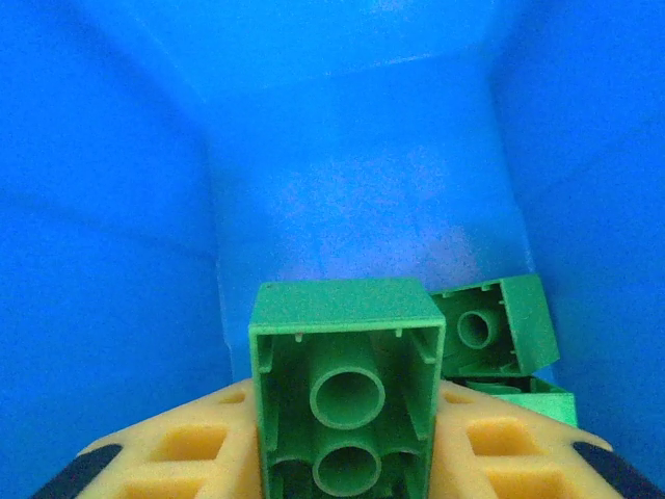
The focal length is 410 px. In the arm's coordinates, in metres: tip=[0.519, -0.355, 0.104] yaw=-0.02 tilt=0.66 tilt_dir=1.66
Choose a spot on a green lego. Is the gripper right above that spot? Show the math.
Green lego: at (348, 312)
Spot straight below the gripper: (343, 403)
Gap right in the picture ≈ 0.004 m
Gap up in the picture ≈ 0.019 m
Picture right, in the arm's axes = (cos(yaw), sin(yaw)) = (cos(-0.02), sin(-0.02)) = (1.000, -0.020)
Picture up, in the arm's axes = (-sin(yaw), cos(yaw)) = (0.020, 1.000)
Move = gap right × picture right + gap up × picture up = 0.004 × (1.000, -0.020) + 0.019 × (0.020, 1.000) = (0.004, 0.019) m
Goal = tip + move = (0.519, -0.355) + (0.004, 0.019) = (0.523, -0.336) m
Length of the move = √(0.004² + 0.019²) = 0.019 m
Lined up (within 0.02 m)? 0.019 < 0.02, so yes
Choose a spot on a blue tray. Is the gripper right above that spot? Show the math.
Blue tray: at (156, 208)
Spot straight below the gripper: (343, 403)
Gap right in the picture ≈ -0.063 m
Gap up in the picture ≈ 0.056 m
Picture right, in the arm's axes = (cos(yaw), sin(yaw)) = (cos(-0.02), sin(-0.02)) = (1.000, -0.020)
Picture up, in the arm's axes = (-sin(yaw), cos(yaw)) = (0.020, 1.000)
Move = gap right × picture right + gap up × picture up = -0.063 × (1.000, -0.020) + 0.056 × (0.020, 1.000) = (-0.062, 0.057) m
Goal = tip + move = (0.519, -0.355) + (-0.062, 0.057) = (0.457, -0.298) m
Length of the move = √((-0.062)² + 0.057²) = 0.084 m
Lined up (within 0.02 m)? 0.084 ≥ 0.02, so no
